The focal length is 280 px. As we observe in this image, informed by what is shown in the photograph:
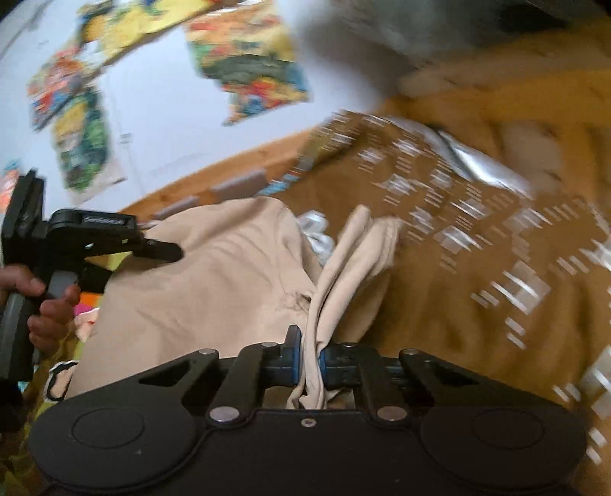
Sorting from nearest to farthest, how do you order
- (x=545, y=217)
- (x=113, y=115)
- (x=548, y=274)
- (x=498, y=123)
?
1. (x=548, y=274)
2. (x=545, y=217)
3. (x=498, y=123)
4. (x=113, y=115)

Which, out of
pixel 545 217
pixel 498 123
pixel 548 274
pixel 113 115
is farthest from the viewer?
pixel 113 115

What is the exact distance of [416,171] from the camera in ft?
1.245

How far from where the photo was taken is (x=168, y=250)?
0.215 metres

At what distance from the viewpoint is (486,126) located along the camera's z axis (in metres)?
0.332

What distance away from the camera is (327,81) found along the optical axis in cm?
63.8

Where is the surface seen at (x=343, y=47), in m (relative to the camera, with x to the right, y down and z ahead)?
(0.095, -0.578, 0.594)

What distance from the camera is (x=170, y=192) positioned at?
0.669m

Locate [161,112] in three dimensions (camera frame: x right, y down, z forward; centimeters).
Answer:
(-40.9, -42.6, 64.0)

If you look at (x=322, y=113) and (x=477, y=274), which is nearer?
(x=477, y=274)

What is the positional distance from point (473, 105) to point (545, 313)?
362 millimetres

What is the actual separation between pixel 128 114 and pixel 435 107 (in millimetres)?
805

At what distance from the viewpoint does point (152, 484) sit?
0.032m

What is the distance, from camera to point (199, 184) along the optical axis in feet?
2.188

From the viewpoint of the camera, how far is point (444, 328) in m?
0.191

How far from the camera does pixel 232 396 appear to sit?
0.061 m

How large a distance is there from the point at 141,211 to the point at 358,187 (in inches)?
23.21

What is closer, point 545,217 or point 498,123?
point 545,217

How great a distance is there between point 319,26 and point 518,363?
2.715 feet

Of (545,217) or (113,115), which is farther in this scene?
(113,115)

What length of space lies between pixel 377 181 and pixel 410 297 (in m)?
0.243

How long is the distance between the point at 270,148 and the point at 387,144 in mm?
311

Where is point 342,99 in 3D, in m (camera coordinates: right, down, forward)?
(0.093, -0.435, 0.660)
